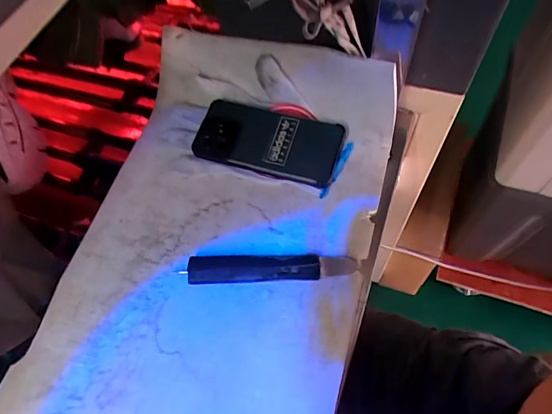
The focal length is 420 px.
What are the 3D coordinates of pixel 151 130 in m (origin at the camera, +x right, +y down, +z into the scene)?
(-0.149, -0.091, 0.502)

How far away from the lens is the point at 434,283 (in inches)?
41.77

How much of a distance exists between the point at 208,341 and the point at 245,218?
0.132 metres

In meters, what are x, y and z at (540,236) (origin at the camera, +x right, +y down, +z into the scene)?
(0.542, 0.060, 0.859)

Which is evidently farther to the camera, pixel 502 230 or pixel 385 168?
pixel 502 230

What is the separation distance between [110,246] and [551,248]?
0.876m

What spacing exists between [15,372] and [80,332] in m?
0.067

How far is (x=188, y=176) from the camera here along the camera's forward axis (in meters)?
0.475

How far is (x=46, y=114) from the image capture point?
82.5 centimetres

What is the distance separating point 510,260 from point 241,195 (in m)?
0.813

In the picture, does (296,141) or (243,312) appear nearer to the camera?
(243,312)

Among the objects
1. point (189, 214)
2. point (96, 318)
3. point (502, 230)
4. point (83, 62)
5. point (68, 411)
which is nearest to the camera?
point (68, 411)

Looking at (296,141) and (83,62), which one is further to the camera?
(83,62)

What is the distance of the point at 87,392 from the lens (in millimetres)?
379

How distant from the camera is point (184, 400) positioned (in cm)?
37.3

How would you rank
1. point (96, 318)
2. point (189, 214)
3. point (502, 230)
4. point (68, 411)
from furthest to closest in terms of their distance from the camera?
point (502, 230) → point (189, 214) → point (96, 318) → point (68, 411)

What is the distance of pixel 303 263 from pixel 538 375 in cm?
30.3

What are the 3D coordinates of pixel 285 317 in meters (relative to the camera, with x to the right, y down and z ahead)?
(0.009, 0.106, 0.400)

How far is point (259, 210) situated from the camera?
455mm

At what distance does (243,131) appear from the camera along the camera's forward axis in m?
0.491

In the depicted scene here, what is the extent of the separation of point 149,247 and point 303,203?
0.169 m

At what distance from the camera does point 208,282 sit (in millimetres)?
418

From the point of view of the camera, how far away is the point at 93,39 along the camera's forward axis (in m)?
0.565
